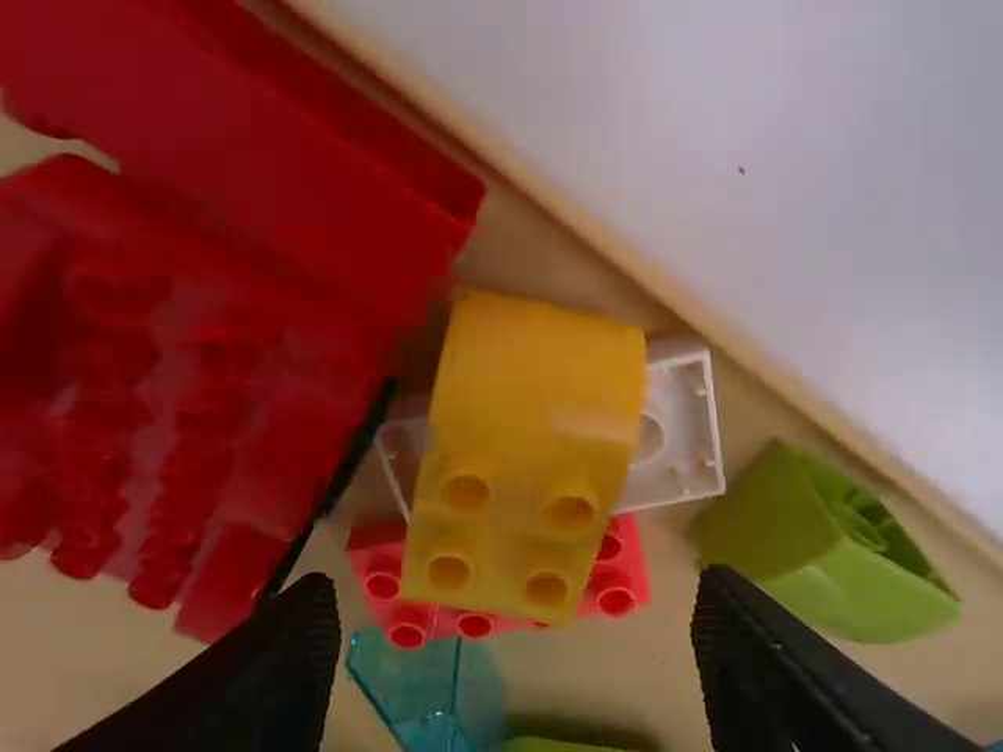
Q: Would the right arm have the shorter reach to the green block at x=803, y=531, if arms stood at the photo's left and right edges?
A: yes
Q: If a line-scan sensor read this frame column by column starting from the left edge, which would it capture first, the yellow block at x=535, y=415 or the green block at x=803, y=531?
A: the yellow block
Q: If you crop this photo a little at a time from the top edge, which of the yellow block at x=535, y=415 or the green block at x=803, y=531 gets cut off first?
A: the yellow block
